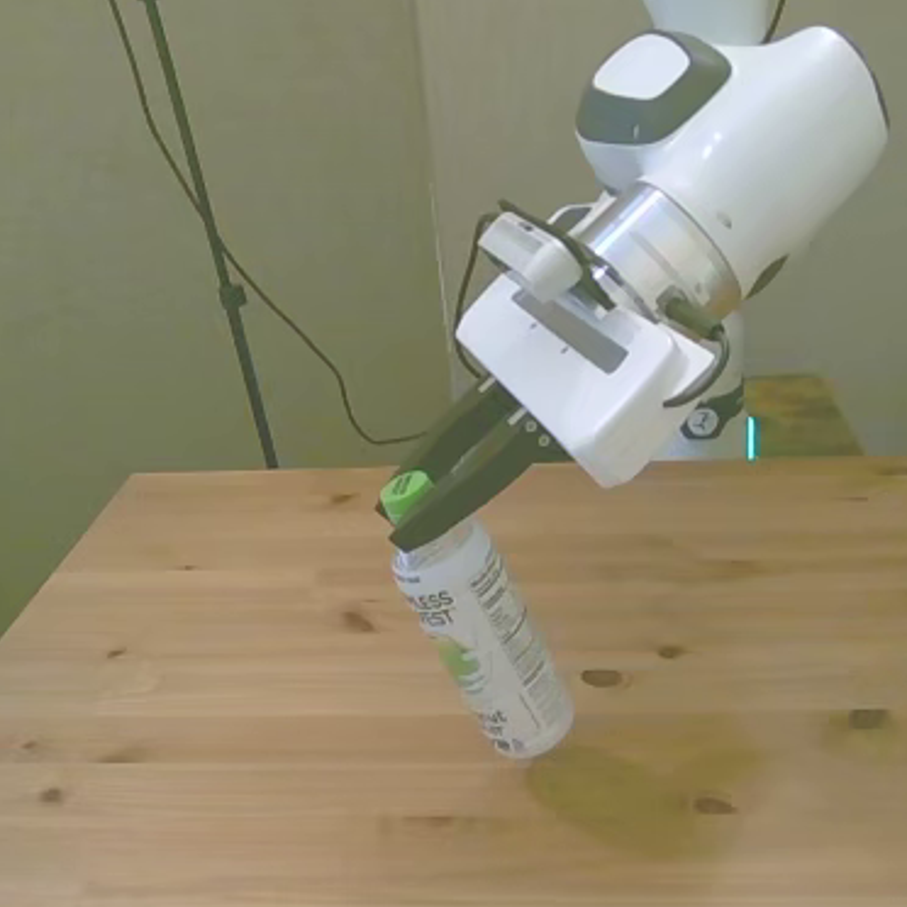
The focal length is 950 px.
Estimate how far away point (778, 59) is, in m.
0.489
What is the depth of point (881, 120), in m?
0.487
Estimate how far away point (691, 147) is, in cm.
49.2
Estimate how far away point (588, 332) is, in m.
0.498
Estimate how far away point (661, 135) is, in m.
0.504
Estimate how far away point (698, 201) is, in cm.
47.8
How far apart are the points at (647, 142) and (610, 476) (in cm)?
19.3
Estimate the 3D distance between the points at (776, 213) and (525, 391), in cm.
15.6
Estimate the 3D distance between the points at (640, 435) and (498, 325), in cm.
15.4
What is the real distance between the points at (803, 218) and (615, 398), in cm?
14.8
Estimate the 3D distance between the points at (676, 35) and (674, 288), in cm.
15.4
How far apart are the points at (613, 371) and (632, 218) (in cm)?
8.5
